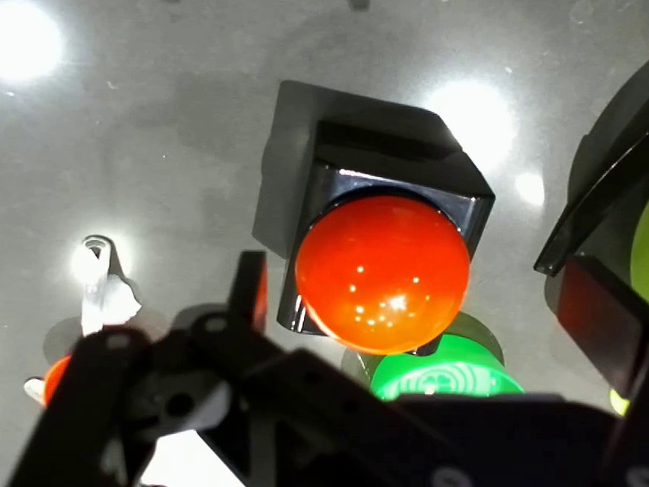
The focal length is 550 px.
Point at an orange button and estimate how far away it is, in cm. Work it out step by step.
Location: (383, 253)
Edge pixels: (303, 301), (465, 247)
Apparent span = sqrt((465 - 303)^2 + (301 - 247)^2) = 171 px
Actual span ≈ 8.5 cm
Distance = focal length * actual span / apparent span = 550 * 8.5 / 171 = 27.3 cm
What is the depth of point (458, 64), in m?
0.324
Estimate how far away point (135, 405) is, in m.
0.099
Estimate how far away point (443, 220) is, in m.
0.270
